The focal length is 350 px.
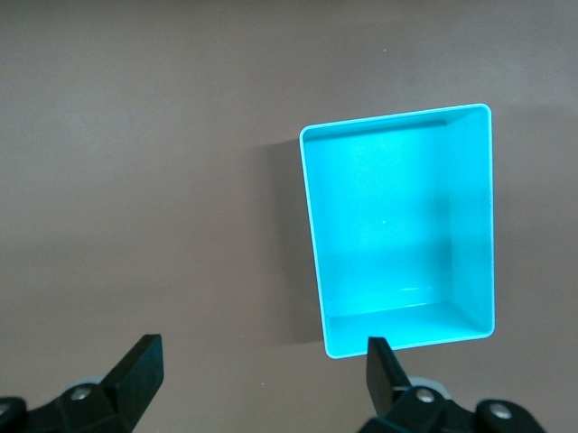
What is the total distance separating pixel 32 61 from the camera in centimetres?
49.9

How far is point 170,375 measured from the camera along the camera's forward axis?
591 mm

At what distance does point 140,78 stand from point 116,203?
0.19 meters

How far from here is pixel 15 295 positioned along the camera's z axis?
1.833ft

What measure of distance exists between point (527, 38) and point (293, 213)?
0.43 meters

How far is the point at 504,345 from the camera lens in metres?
0.60

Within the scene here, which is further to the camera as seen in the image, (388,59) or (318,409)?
(318,409)

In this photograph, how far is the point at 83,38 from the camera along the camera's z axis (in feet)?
1.63

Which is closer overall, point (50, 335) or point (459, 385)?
point (50, 335)

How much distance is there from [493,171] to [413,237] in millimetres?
162

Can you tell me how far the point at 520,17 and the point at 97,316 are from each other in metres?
0.80

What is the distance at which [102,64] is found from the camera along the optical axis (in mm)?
502

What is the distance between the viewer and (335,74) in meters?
0.51

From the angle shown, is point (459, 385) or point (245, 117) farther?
point (459, 385)

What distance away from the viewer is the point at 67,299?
56.2 cm

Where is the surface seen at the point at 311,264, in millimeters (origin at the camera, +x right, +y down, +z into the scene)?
(32, 75, 564)

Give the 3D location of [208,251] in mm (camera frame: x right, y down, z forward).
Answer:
(-132, 53, 555)

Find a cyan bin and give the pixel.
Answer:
[312, 226]
